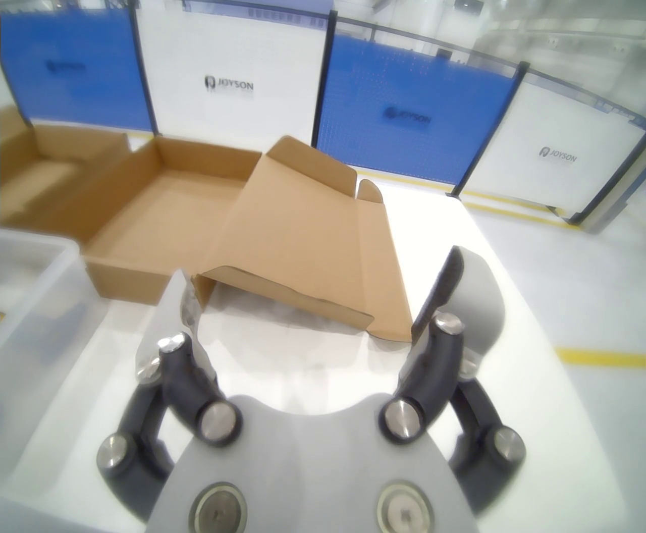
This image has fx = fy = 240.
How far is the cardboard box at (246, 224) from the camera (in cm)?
35.6
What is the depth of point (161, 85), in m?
1.957
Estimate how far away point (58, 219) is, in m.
0.289
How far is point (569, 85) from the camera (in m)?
1.784
